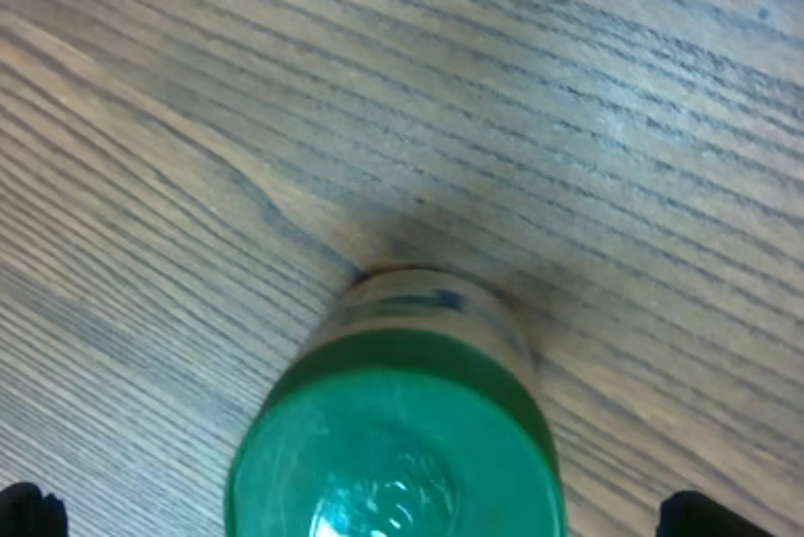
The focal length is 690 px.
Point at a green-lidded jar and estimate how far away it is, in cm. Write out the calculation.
Pixel: (394, 506)
Edge pixels: (236, 462), (554, 462)
Size in pixels = 554 - 236 = 318 px
Actual size ≈ 5.9 cm
Depth = focal length · actual size / size in pixels = 690 · 5.9 / 318 = 12.8 cm
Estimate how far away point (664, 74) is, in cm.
18.2
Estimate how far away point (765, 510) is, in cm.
20.4
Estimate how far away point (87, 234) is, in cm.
21.5
